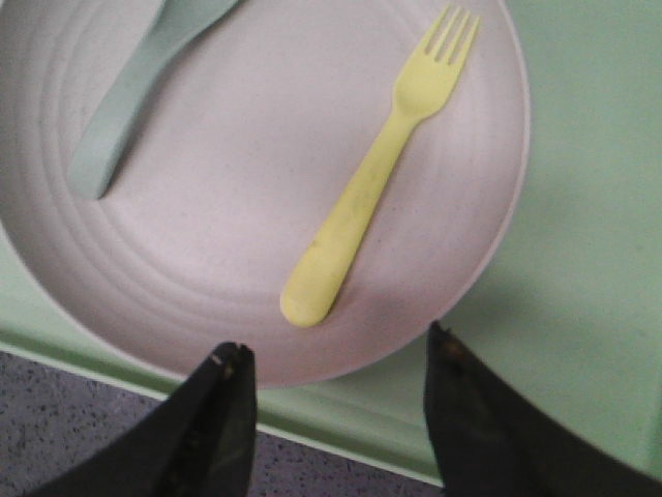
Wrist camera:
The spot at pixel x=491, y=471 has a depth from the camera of 0.06 meters.
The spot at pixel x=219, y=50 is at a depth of 0.24 meters.
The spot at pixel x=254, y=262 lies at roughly 0.23 meters from the camera.
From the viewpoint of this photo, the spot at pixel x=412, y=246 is 0.24 meters away.
